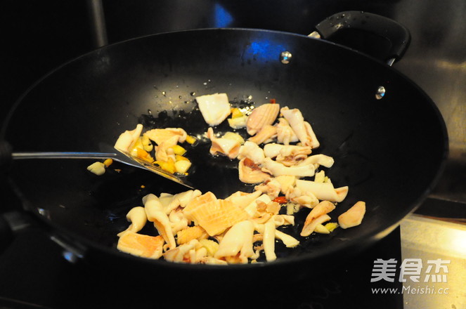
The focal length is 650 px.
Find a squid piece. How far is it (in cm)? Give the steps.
Position in the image: (214, 213)
Opposite edges: (184, 208), (248, 218)
Apparent size = √((248 − 184)² + (218 − 208)²) = 65 px
True size ≈ 5.1 cm
Depth = focal length × true size ÷ apparent size = 650 × 5.1 ÷ 65 = 51.0 cm
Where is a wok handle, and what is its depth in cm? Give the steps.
Position in the image: (369, 27)
Opposite edges: (319, 22), (410, 40)
Apparent size = √((410 − 319)² + (40 − 22)²) = 93 px
True size ≈ 8.3 cm
Depth = focal length × true size ÷ apparent size = 650 × 8.3 ÷ 93 = 58.0 cm
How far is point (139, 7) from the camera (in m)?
0.641
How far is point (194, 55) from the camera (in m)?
0.617
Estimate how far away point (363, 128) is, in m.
0.574
